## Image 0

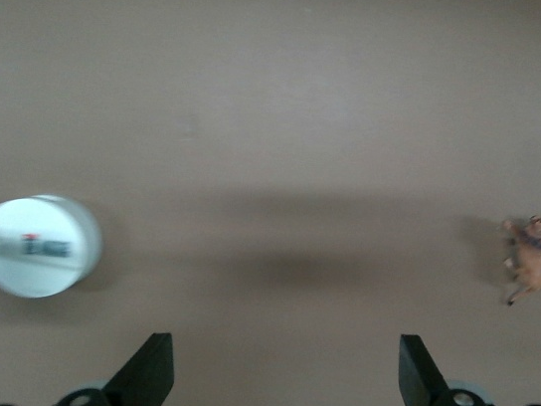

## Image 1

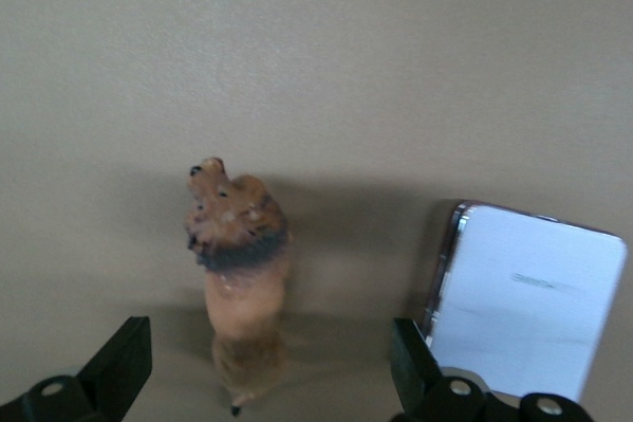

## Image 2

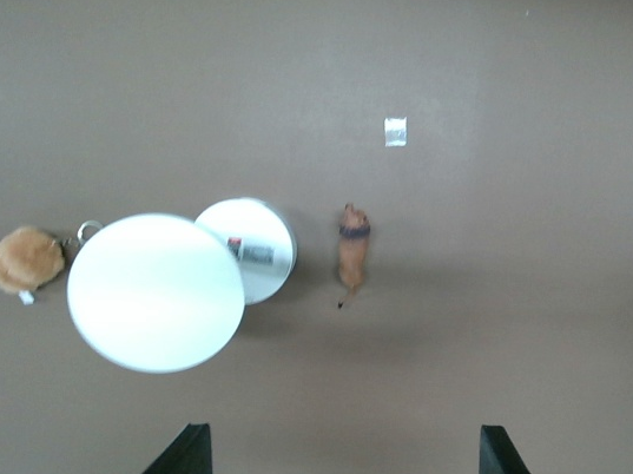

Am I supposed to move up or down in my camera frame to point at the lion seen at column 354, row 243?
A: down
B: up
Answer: B
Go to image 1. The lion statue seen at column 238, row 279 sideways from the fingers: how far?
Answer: Left: 0.9 centimeters
